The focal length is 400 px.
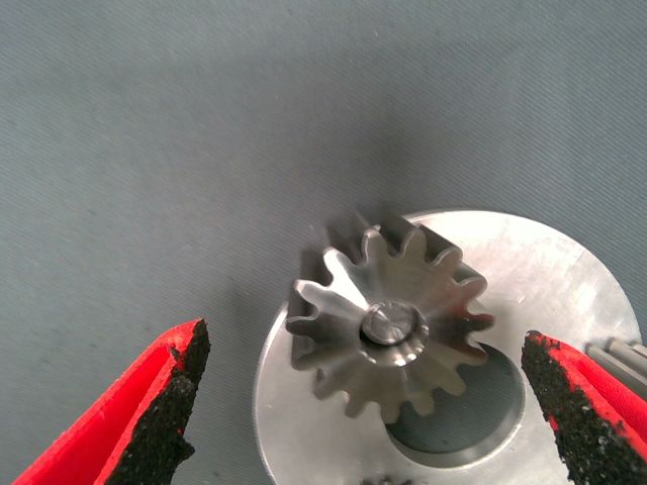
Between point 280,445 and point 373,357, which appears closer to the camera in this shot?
point 373,357

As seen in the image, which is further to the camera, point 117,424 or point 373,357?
point 373,357

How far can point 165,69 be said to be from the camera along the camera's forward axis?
0.11m

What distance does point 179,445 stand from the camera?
77 millimetres

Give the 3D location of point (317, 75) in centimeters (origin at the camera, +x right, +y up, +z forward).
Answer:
(-0.4, 5.1, 11.7)

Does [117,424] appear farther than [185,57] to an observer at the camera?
No

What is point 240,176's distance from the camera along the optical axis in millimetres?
121

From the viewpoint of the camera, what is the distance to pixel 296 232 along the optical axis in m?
0.13

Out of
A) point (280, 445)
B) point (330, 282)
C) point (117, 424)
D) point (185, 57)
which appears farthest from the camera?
point (280, 445)

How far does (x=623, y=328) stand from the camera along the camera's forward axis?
5.37 inches

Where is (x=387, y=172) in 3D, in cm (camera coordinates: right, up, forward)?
(1.8, 2.4, 12.4)

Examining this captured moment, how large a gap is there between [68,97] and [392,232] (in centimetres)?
10.1

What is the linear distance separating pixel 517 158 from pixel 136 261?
4.97 inches

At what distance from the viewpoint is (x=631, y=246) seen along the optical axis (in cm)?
13.6

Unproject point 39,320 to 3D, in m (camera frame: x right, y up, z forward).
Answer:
(-0.095, -0.024, 0.127)

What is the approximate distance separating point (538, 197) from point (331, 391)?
0.303 ft

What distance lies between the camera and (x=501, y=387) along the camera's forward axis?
14.4cm

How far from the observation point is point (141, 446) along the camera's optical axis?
2.55 inches

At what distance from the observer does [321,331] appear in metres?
0.09

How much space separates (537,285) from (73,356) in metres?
0.16

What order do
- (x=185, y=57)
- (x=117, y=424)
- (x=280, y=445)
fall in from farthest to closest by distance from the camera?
(x=280, y=445) → (x=185, y=57) → (x=117, y=424)

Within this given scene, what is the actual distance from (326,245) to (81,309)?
0.270ft
